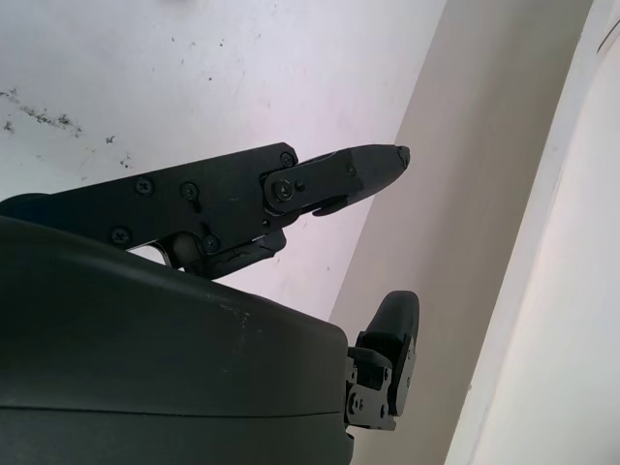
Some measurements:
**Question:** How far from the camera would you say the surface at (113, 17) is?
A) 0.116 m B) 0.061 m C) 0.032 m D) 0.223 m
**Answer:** D) 0.223 m

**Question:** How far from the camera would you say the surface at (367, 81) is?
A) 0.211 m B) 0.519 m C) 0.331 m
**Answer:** B) 0.519 m

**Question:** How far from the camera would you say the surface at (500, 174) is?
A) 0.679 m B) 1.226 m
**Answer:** A) 0.679 m

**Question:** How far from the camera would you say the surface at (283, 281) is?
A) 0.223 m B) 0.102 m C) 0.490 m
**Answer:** C) 0.490 m

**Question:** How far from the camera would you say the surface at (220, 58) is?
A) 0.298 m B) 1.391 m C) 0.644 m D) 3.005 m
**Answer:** A) 0.298 m

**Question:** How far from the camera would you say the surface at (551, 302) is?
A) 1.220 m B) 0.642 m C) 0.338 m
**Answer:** B) 0.642 m

